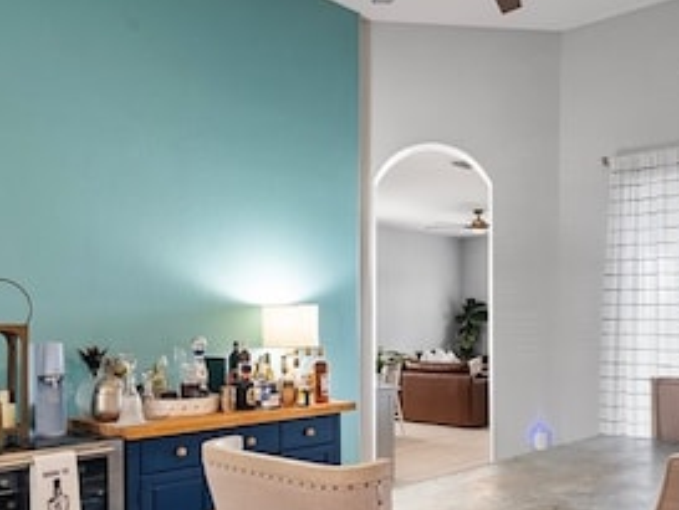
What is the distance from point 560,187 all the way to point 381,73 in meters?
1.45

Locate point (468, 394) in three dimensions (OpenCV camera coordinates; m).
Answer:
(1.54, 1.65, 8.38)

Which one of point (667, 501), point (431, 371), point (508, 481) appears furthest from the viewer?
point (431, 371)

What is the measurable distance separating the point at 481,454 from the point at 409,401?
261 centimetres

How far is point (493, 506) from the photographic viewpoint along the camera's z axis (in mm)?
2033

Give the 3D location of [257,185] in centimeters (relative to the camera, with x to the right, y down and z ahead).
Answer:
(-42, -38, 443)

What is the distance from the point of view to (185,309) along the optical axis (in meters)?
4.06

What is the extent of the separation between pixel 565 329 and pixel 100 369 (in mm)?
2912

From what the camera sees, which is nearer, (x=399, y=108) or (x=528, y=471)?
(x=528, y=471)

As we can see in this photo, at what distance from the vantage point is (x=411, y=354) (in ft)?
37.4

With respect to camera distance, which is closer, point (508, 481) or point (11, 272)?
point (508, 481)

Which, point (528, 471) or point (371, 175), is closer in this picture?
point (528, 471)

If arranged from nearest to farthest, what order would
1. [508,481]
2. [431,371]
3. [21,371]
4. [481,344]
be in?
1. [508,481]
2. [21,371]
3. [431,371]
4. [481,344]

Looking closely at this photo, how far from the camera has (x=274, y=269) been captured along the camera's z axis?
446 centimetres

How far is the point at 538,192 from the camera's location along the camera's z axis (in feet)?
16.5

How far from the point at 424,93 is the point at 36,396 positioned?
306cm

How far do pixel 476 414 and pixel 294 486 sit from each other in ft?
23.8

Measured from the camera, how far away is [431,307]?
12116 mm

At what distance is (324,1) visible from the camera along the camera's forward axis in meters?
4.84

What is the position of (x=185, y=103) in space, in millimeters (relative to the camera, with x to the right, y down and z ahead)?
(-748, -769, 4157)

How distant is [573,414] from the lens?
4731 mm

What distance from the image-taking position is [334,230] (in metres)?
4.77

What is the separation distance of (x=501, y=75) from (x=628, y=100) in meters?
0.92
